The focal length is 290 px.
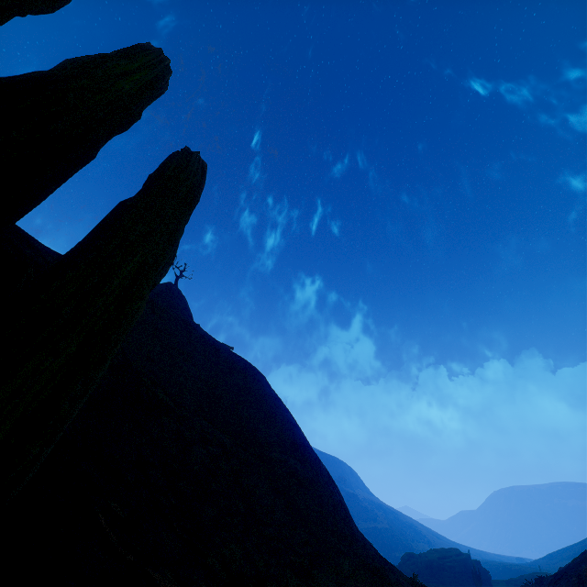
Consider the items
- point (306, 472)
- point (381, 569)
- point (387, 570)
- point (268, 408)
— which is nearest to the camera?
point (381, 569)

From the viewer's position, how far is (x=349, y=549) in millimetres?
12328

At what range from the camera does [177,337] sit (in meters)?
16.4

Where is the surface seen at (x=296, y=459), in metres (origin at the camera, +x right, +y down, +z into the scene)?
(0.18, 9.13, 16.09)

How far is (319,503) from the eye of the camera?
46.2ft

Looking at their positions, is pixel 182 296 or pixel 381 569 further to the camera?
pixel 182 296

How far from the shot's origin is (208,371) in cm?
1822

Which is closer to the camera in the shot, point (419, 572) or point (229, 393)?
point (229, 393)

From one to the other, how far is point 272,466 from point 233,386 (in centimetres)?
621

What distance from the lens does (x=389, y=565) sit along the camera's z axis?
1317cm

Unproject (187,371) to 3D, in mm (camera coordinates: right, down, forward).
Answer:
(-5733, 4244, 15883)

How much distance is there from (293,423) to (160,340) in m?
10.5

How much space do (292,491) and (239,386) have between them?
24.1ft

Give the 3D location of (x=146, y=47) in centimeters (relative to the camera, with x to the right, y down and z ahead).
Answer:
(-108, -180, 215)

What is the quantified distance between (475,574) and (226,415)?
4819 cm

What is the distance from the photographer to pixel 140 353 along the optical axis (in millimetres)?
12734

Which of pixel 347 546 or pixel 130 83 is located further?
pixel 347 546

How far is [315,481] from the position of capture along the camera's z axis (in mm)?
15227

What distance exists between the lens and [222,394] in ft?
58.7

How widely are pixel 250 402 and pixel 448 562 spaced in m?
58.8

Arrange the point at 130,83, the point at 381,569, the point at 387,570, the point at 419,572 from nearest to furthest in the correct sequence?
the point at 130,83 → the point at 381,569 → the point at 387,570 → the point at 419,572

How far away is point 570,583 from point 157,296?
34261 mm

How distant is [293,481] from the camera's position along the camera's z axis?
13961 millimetres
